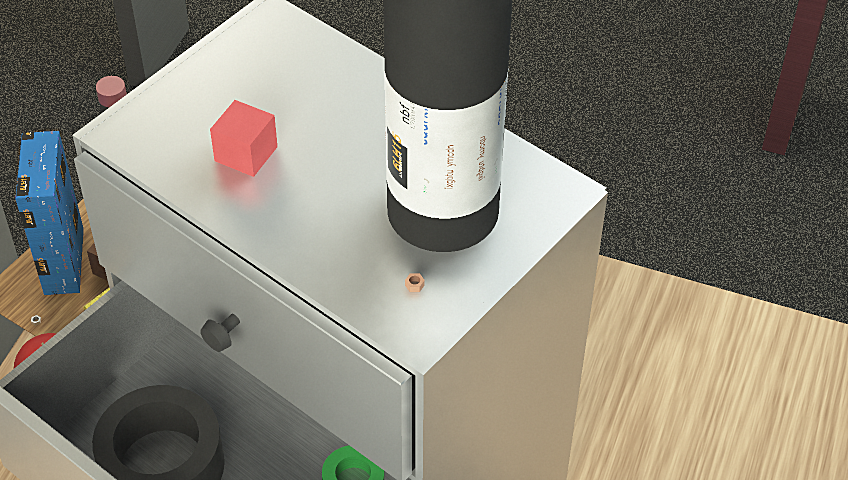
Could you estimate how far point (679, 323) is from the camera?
1.725 m

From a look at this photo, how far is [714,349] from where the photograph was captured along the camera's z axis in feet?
5.587

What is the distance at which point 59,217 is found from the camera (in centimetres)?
164.6

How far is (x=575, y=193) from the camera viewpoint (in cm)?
123.7

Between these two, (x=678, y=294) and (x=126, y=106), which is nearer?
(x=126, y=106)

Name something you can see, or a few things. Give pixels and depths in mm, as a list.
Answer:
- cube (244, 138): 1223 mm
- nut (414, 278): 1177 mm

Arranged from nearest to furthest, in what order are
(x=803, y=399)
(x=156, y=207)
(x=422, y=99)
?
1. (x=422, y=99)
2. (x=156, y=207)
3. (x=803, y=399)

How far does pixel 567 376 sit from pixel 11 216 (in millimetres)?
1765

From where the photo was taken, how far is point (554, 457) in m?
1.499

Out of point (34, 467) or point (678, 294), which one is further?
point (678, 294)

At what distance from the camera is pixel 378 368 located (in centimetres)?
114.0

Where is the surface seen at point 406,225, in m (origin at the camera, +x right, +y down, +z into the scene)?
(-0.013, -0.011, 1.190)

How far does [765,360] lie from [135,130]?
76.8 centimetres

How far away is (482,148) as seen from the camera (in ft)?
3.679

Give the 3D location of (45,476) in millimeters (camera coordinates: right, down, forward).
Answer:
(-326, 204, 1344)

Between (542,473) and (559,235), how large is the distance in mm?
365

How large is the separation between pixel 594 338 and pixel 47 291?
0.610m

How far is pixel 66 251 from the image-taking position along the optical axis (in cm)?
169.0
